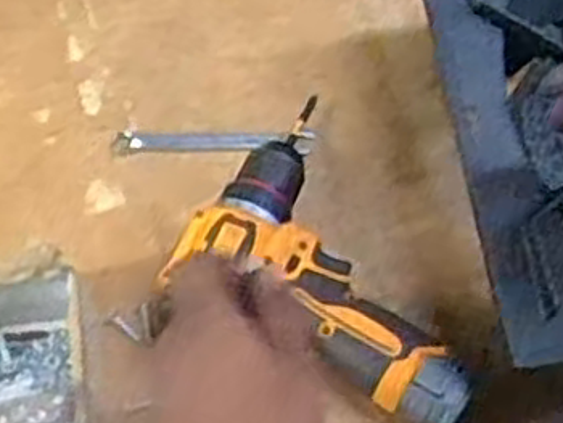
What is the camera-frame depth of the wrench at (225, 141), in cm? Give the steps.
Edge pixels: (113, 143), (311, 142)
True size parallel to the image plane: about 14.0 cm
Size in the image = sqrt((311 - 113)^2 + (143 - 142)^2) = 198 px
Focal length: about 1030 px
Depth = focal length * true size / size in the image = 1030 * 14.0 / 198 = 72.8 cm
